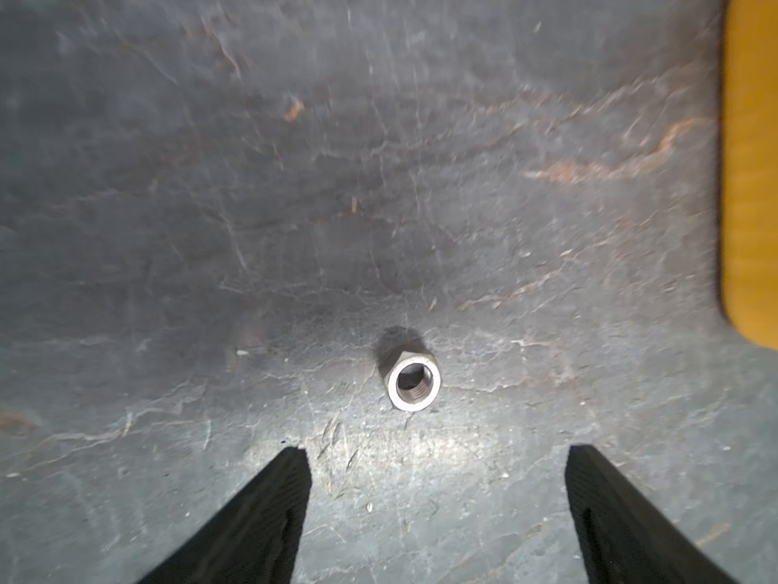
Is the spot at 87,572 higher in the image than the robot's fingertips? no
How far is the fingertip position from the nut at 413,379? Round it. about 2 in
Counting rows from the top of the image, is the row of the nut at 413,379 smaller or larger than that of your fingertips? smaller
